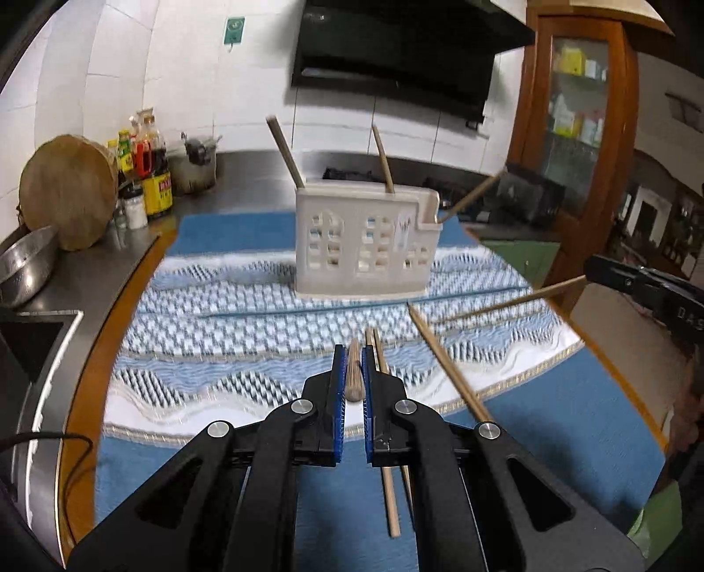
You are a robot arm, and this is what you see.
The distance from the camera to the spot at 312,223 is 12.0 inches.
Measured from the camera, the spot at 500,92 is 40.4 inches away.
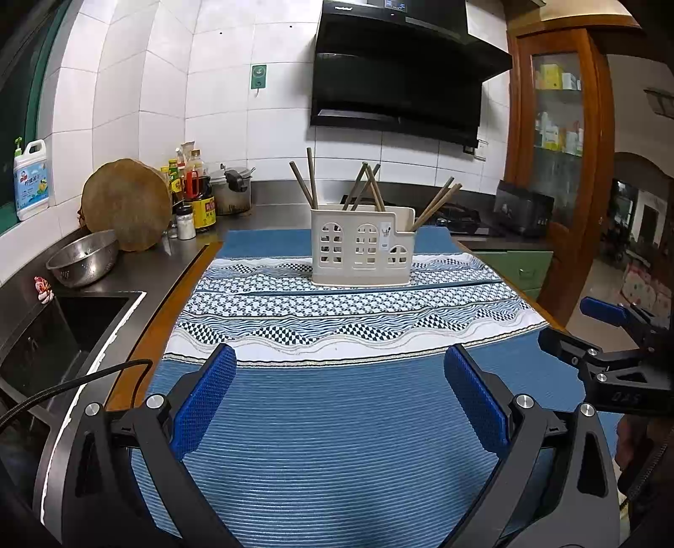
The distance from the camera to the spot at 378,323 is 15.8 inches.
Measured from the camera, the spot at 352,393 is 11.1 inches away.
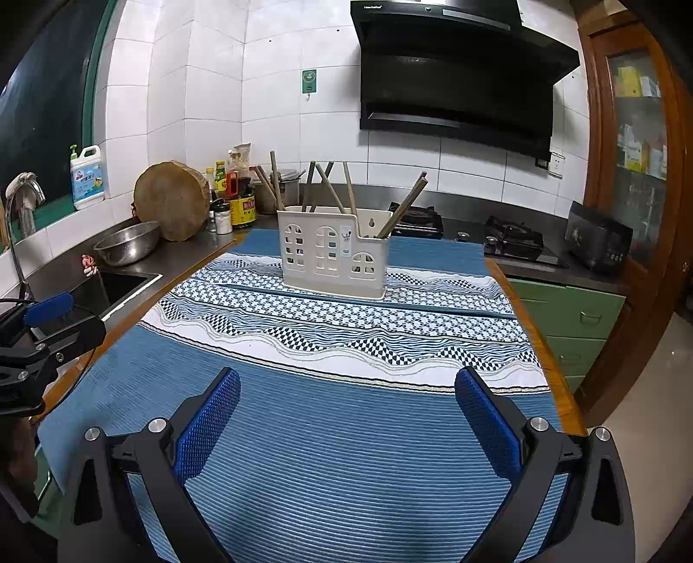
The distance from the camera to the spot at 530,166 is 37.2 inches.
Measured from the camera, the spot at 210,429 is 3.1 inches away.
